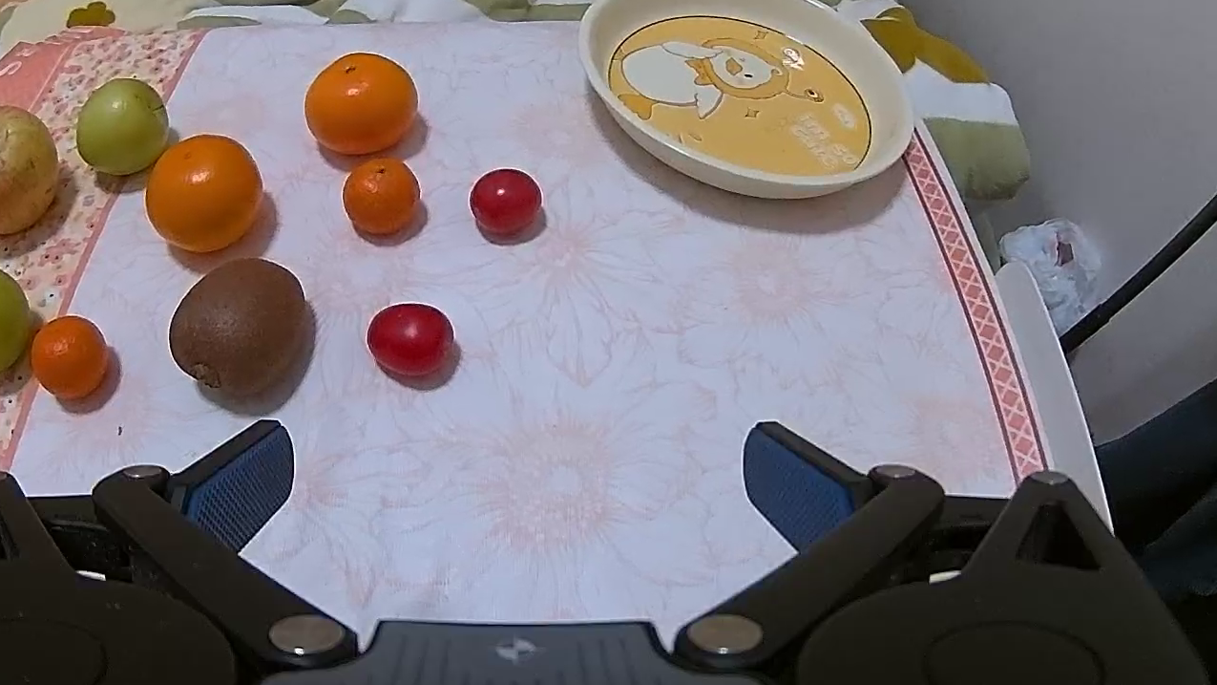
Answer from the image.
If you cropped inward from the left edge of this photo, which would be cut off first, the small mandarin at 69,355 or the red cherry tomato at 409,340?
The small mandarin
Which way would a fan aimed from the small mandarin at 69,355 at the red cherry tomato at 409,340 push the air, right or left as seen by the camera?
Right
